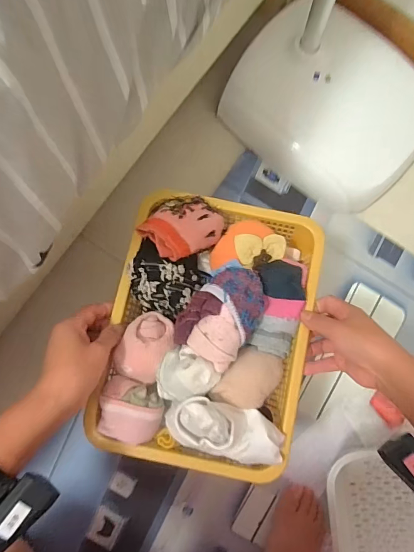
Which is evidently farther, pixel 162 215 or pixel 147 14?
pixel 162 215

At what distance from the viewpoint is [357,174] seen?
0.63 m

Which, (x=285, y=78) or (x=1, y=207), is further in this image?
(x=285, y=78)

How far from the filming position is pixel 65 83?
30.4cm

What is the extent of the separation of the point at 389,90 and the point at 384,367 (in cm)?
49.6

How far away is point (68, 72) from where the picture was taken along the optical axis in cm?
29.9

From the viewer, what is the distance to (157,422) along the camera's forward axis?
16.04 inches

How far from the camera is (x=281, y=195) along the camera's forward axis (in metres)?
0.65

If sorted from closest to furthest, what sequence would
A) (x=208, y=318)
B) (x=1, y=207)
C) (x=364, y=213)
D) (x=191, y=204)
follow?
1. (x=1, y=207)
2. (x=208, y=318)
3. (x=191, y=204)
4. (x=364, y=213)

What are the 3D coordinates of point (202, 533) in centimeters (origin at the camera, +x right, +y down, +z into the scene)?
(-0.3, 40.3, 55.7)

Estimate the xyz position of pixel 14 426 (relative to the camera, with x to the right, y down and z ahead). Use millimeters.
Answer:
(-160, 128, 319)

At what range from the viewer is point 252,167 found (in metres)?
0.66

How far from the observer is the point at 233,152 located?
667 mm

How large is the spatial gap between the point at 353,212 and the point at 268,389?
0.40 m

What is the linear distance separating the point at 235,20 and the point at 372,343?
0.49 meters

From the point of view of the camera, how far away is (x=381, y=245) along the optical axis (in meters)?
0.63

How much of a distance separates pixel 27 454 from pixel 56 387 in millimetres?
59

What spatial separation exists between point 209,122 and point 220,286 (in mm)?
387

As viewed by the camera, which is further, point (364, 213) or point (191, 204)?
point (364, 213)

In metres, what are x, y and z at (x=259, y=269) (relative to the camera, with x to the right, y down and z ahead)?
(0.066, -0.007, 0.442)

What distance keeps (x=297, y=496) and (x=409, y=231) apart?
19.27 inches

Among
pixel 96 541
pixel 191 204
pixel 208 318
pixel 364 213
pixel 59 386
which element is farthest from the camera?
pixel 364 213

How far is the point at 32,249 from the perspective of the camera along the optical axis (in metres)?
0.36
